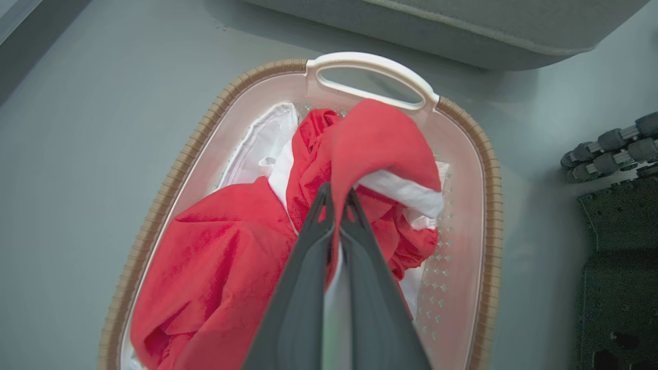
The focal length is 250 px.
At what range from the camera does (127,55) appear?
0.359 m

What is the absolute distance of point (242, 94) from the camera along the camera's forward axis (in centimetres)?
20.0

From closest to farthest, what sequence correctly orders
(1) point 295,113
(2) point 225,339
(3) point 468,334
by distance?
(2) point 225,339, (3) point 468,334, (1) point 295,113

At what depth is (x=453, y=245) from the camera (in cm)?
19.2

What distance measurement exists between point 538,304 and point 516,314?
0.101 ft

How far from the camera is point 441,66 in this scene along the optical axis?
363mm

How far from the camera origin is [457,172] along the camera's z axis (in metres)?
0.202

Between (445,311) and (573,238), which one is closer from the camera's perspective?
(445,311)

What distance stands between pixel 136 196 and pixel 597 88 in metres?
0.665

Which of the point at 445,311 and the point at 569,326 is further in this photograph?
the point at 569,326

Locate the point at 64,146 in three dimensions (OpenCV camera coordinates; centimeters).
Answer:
(-34.3, -4.0, 31.1)

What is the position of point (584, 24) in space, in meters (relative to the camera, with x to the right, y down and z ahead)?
(0.248, -0.148, 0.226)

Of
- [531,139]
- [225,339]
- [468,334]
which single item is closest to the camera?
[225,339]

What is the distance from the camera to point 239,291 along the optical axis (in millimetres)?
142

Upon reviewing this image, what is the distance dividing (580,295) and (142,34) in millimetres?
684

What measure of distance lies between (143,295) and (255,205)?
0.087 meters

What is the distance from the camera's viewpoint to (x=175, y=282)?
0.150 meters

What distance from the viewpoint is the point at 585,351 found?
0.247 metres

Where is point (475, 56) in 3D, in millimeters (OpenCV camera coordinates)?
(183, -151, 308)

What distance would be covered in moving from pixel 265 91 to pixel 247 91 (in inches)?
0.62

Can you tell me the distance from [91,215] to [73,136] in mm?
117

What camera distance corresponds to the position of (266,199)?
19.8 centimetres

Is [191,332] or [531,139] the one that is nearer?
[191,332]
